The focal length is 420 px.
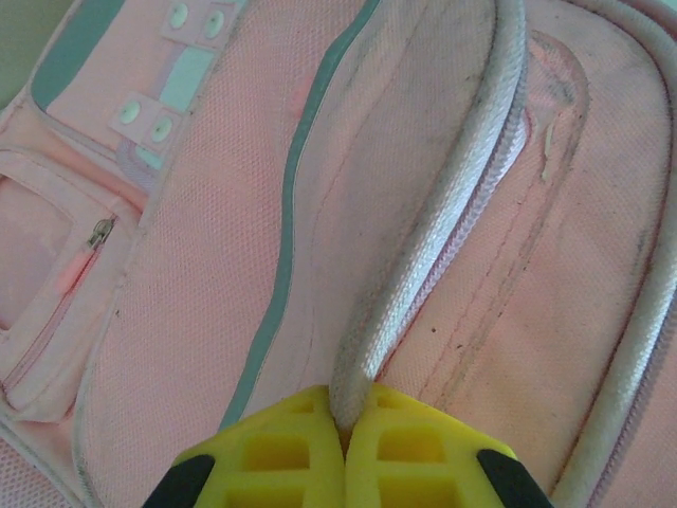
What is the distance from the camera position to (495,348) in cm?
11.1

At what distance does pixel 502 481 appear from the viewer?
0.06 m

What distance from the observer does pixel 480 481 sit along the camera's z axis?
2.22 inches

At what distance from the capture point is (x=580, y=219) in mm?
113

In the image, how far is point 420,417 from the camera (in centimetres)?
7.5

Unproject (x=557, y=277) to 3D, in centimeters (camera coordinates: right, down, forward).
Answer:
(5.9, 0.7, 11.1)

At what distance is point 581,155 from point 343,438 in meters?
0.10

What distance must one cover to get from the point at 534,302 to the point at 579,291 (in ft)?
0.04

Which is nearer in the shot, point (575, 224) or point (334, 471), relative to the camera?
point (334, 471)

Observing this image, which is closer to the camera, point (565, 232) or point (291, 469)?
point (291, 469)

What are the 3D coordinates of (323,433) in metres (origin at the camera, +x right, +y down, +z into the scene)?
(-0.003, 0.031, 0.070)

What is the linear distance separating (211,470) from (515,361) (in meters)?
0.08

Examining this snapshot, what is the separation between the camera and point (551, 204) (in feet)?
0.38

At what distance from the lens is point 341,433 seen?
7.1cm

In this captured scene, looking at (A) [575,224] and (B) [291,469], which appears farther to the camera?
(A) [575,224]

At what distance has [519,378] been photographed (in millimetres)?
108

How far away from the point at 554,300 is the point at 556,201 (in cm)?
2.7

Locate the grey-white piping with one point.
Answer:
(450, 201)
